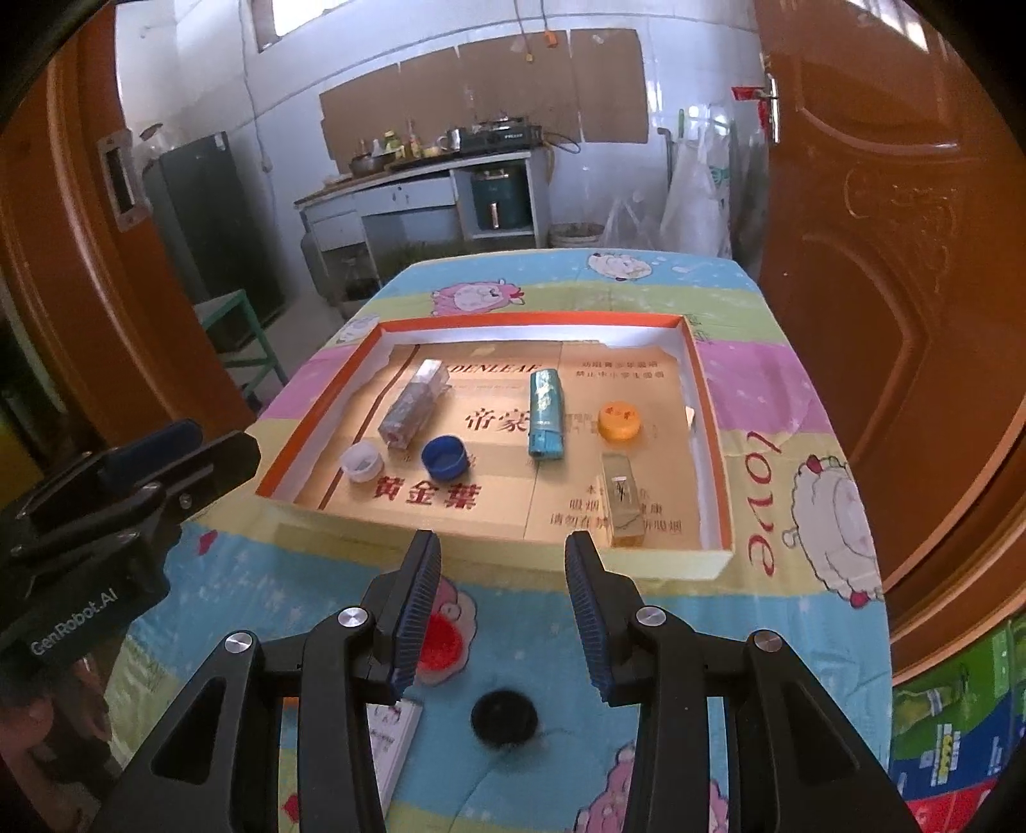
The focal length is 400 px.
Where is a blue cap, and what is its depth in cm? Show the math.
Location: (443, 455)
Edge pixels: (426, 469), (464, 447)
Span in pixels = √((464 - 426)² + (469 - 447)²) = 44 px
Actual span ≈ 2.9 cm
Distance = focal length · actual span / span in pixels = 400 · 2.9 / 44 = 26.4 cm
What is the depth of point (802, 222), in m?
0.558
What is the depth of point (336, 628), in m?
0.070
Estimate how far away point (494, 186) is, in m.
1.467
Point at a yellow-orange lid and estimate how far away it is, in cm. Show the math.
Location: (617, 418)
Edge pixels: (598, 420), (640, 420)
Span in pixels = 640 - 598 = 42 px
Actual span ≈ 2.8 cm
Distance = focal length · actual span / span in pixels = 400 · 2.8 / 42 = 26.7 cm
